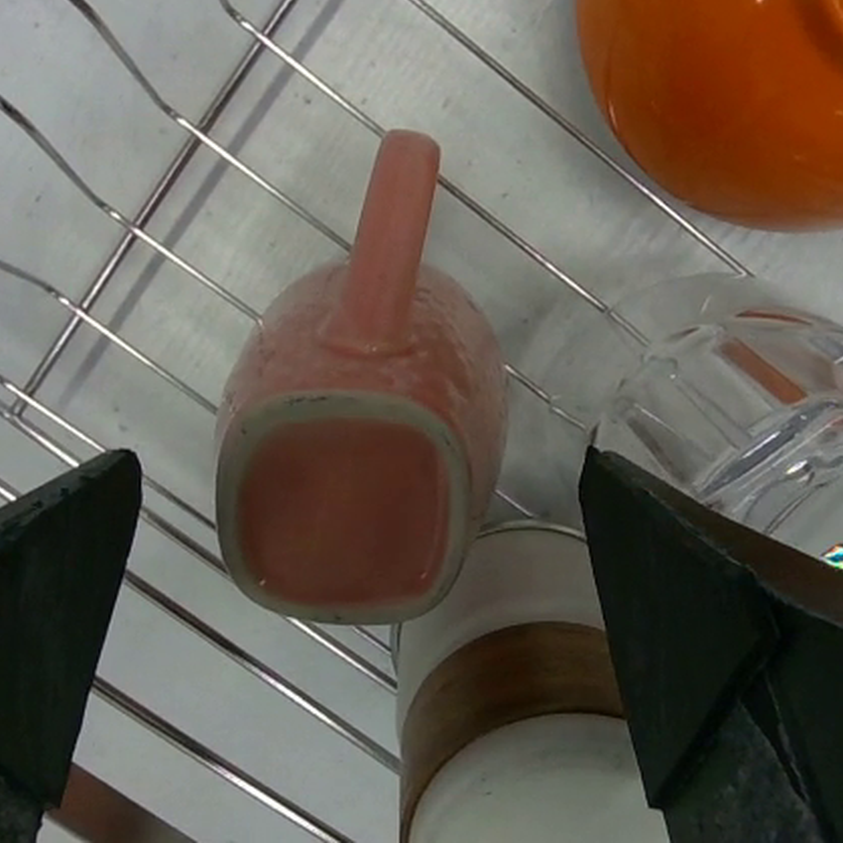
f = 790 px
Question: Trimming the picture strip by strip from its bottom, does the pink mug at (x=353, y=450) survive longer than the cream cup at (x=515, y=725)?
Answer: yes

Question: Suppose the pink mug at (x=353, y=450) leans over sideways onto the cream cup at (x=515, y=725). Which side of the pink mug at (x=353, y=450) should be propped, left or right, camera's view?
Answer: right

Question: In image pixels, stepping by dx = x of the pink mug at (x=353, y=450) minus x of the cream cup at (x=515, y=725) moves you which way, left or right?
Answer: left

